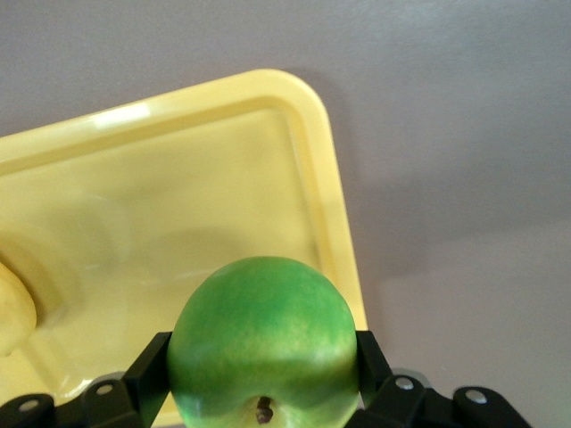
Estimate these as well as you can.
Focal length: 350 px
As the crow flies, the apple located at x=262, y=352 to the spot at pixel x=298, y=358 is 12 millimeters.
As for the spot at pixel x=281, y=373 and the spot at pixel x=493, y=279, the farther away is the spot at pixel x=493, y=279.
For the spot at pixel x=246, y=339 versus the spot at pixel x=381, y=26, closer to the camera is the spot at pixel x=246, y=339.
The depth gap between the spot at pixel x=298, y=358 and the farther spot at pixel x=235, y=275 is 21 millimeters.
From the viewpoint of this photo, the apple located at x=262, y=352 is 115 millimeters away.
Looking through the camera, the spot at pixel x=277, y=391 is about 116 millimeters away.
